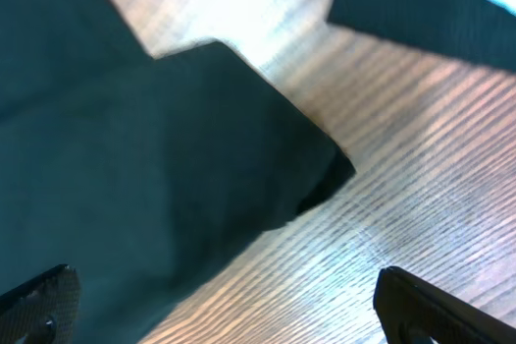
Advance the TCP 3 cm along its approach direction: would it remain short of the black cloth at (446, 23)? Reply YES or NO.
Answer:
YES
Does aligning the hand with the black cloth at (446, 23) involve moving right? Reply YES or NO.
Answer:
YES
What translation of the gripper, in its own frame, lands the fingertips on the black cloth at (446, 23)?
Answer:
right by 9.2 cm / up by 7.1 cm / forward by 7.3 cm
